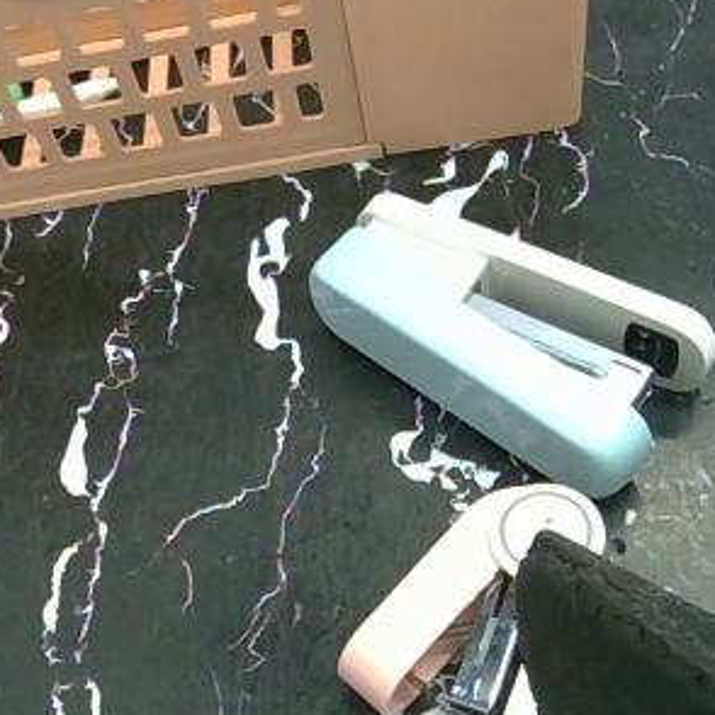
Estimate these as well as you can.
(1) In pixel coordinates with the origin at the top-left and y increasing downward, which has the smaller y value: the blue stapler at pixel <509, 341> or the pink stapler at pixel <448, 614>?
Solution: The blue stapler
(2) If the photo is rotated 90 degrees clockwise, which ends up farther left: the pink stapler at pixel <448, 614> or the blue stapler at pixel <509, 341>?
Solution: The pink stapler
